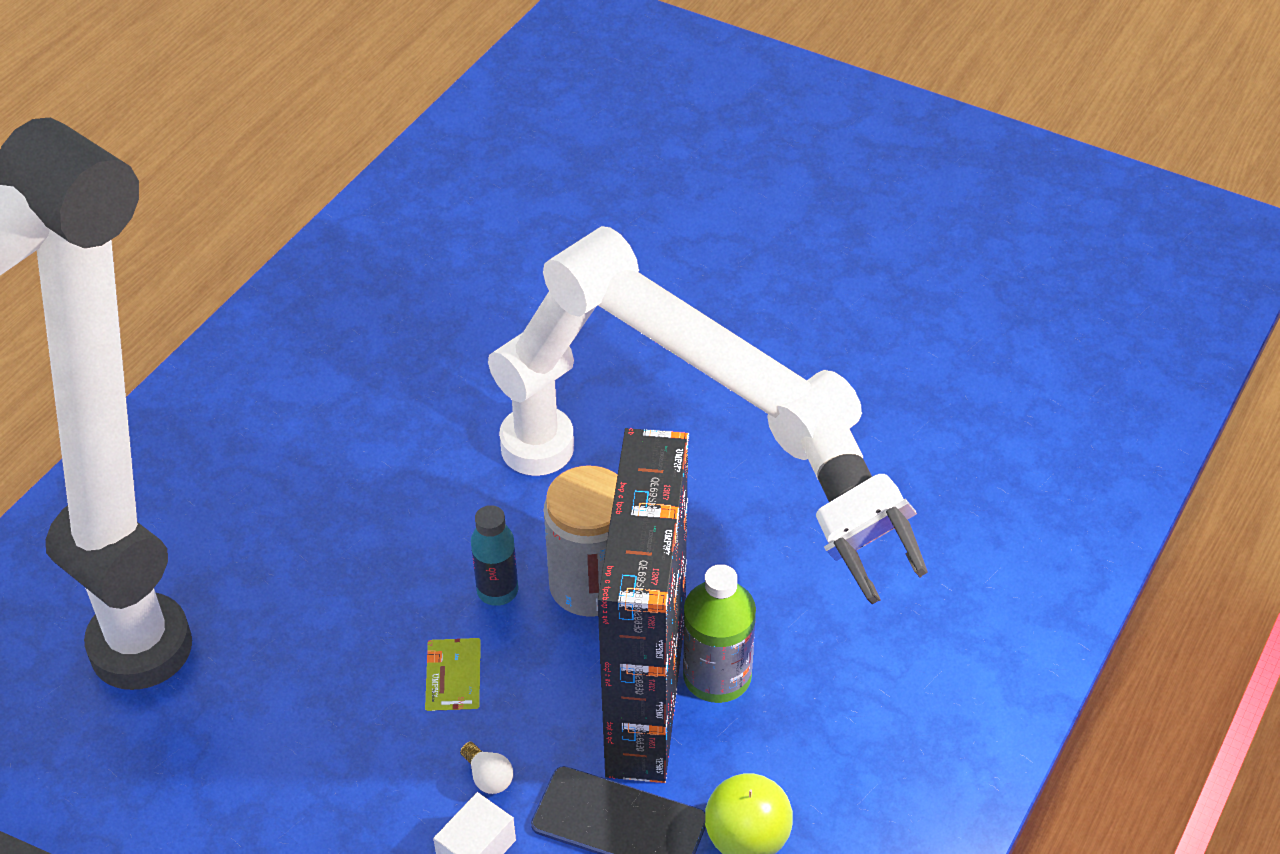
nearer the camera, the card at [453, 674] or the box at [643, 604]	box
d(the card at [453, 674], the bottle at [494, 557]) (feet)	0.4
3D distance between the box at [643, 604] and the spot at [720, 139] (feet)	3.3
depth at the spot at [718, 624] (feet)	5.8
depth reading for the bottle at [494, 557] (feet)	6.2
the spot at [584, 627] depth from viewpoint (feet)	6.3
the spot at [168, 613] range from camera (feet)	6.2
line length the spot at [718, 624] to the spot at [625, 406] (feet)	1.4
